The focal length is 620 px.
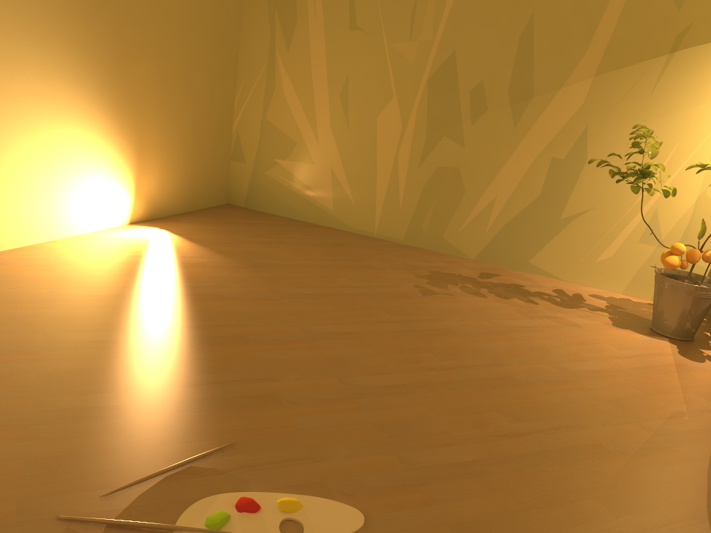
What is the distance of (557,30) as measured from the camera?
3012 mm

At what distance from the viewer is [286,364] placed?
6.12 feet

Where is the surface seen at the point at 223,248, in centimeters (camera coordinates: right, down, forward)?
(-63, -9, 296)

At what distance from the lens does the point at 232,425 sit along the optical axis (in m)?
1.51

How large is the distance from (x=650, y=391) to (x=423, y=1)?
224 cm

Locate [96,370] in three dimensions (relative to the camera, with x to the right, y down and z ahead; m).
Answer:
(-0.70, 0.28, 1.67)

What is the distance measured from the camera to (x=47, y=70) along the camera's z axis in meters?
2.50

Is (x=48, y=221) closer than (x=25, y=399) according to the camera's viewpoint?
No

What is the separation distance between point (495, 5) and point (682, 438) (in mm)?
2258

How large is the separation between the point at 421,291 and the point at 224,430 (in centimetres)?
143

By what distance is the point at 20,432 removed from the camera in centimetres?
137

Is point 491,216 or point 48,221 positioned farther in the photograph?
point 491,216

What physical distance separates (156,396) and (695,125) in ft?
8.72

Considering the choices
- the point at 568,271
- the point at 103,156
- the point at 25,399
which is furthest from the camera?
the point at 568,271

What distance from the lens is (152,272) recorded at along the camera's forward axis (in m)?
2.50

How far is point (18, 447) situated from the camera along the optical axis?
1315 millimetres

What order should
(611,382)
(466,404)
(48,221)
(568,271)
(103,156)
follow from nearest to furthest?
(466,404)
(611,382)
(48,221)
(103,156)
(568,271)

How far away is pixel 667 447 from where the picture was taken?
1702mm

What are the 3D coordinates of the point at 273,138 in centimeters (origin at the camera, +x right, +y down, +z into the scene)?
(-50, -77, 372)

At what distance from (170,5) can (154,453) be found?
2460 mm

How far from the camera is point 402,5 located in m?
3.27

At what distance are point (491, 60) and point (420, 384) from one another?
78.0 inches

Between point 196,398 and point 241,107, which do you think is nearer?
point 196,398
